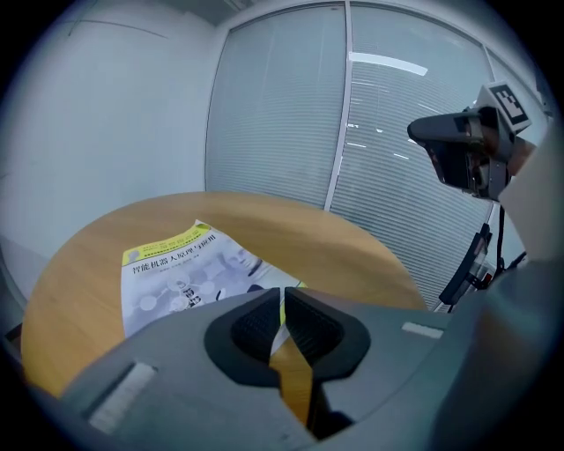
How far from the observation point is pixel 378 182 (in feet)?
1.961

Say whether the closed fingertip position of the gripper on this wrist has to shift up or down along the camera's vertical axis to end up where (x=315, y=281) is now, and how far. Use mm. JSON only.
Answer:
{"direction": "down", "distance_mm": 53}

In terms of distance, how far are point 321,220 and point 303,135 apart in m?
0.534

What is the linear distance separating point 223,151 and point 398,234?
1358 millimetres

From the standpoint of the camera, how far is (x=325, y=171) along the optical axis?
2.296 ft

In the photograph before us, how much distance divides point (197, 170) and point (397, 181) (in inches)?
60.37

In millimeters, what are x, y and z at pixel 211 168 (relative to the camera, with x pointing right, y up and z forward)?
(-607, 488, 1051)

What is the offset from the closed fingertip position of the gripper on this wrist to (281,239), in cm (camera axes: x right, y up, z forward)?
(-0.5, 1.3, 23.9)

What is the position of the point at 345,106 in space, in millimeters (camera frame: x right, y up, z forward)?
(342, 627, 527)

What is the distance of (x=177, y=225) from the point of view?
0.315 m

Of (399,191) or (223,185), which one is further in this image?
(223,185)

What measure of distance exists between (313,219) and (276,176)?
1.512ft

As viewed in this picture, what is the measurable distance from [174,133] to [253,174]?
91.4 cm

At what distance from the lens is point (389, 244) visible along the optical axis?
25.68 inches

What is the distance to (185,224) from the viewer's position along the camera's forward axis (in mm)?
332

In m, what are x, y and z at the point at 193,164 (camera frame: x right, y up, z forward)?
(-0.829, 0.568, 1.072)

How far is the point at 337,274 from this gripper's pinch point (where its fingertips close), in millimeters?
187

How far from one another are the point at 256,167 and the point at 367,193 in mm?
719

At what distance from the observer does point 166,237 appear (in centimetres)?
25.9

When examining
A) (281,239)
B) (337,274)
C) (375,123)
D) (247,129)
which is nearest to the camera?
(337,274)

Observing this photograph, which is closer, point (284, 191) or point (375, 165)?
point (375, 165)

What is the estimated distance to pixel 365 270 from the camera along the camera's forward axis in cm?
26.8

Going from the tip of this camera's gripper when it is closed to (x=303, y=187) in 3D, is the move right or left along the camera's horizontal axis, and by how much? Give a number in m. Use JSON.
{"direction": "right", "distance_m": 0.131}

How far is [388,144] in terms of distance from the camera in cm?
51.5

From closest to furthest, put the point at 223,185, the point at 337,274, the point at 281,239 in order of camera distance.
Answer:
1. the point at 337,274
2. the point at 281,239
3. the point at 223,185

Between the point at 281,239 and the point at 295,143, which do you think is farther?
the point at 295,143

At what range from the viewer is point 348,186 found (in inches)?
26.47
